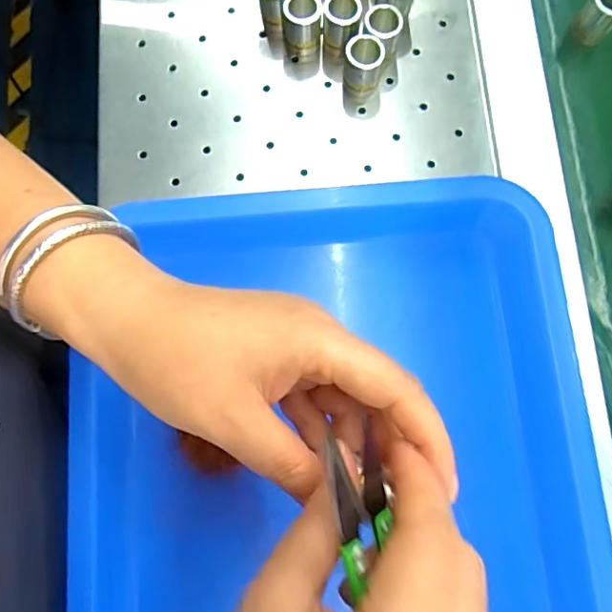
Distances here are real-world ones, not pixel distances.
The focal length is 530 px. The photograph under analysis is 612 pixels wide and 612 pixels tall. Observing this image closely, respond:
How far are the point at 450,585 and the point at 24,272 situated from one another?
17.7 cm

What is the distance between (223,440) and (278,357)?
0.114 feet

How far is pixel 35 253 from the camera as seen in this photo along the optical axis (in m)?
0.20

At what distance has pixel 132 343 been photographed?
0.593ft

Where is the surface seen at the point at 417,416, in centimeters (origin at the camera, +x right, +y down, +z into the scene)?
(3.8, 3.8, 18.3)

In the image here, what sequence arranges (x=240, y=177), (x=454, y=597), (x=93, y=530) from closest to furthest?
(x=454, y=597), (x=93, y=530), (x=240, y=177)

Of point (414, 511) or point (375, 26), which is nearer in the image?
point (414, 511)

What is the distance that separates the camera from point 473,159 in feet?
1.08

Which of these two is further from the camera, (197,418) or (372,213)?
(372,213)

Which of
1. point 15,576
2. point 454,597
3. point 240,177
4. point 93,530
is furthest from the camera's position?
point 240,177

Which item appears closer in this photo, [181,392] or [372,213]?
[181,392]

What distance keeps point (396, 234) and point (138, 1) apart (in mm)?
236

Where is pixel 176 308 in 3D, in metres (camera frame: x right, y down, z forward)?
(-0.045, 0.001, 0.187)

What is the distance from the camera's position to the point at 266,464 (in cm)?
18.8

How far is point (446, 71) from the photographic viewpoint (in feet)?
1.12

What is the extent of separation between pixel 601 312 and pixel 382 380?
0.20 meters

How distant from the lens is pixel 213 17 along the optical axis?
1.150ft

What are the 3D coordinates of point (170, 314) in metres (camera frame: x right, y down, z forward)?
(-0.047, 0.003, 0.185)

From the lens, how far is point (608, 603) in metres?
0.26

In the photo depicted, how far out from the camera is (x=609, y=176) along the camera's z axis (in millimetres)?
336

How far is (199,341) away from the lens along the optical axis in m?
0.18

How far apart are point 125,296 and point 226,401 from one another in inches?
2.08

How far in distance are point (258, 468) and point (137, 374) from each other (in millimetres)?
53
